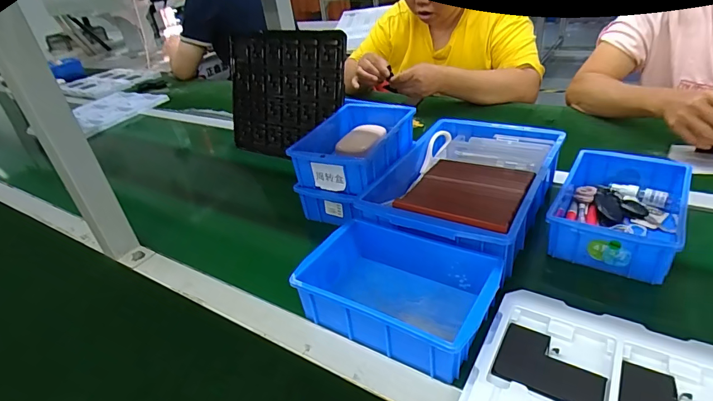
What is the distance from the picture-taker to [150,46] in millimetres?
2377

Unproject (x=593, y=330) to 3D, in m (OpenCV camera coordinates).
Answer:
(0.235, 0.129, 0.411)

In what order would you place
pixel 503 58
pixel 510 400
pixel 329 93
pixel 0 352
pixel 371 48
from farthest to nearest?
pixel 371 48, pixel 503 58, pixel 329 93, pixel 0 352, pixel 510 400

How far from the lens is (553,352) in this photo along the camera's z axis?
1.301 feet

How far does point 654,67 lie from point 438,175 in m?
0.70

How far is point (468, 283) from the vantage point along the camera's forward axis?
0.49 metres

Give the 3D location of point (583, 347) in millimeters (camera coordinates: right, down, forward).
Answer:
(220, 142, 401)

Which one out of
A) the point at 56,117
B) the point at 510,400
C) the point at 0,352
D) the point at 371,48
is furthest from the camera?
the point at 371,48

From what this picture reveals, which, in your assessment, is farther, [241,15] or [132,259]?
[241,15]

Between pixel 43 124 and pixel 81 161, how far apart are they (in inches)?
3.08

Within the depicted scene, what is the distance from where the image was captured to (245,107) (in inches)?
37.74

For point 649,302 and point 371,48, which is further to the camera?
point 371,48

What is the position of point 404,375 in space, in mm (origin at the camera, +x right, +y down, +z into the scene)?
(49, 177, 420)

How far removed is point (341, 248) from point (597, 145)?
548 mm

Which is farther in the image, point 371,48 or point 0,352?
point 371,48

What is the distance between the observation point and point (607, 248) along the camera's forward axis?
1.574ft

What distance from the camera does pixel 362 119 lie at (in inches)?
30.42

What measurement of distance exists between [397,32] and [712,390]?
1.11 m

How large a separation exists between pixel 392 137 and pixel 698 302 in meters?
0.43

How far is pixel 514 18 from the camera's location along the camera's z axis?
106.2cm

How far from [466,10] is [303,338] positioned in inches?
40.30

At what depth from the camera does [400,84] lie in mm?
969

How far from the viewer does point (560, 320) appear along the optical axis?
0.42 m
